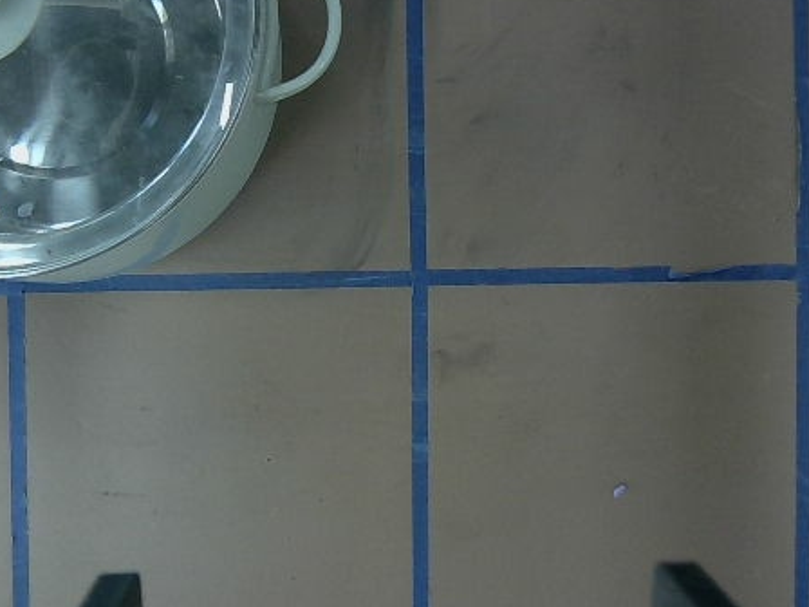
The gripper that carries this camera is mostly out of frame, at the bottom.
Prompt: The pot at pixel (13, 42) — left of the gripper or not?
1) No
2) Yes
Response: 2) Yes

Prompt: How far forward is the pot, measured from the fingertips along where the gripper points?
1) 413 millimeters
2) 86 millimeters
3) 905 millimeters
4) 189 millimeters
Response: 4) 189 millimeters

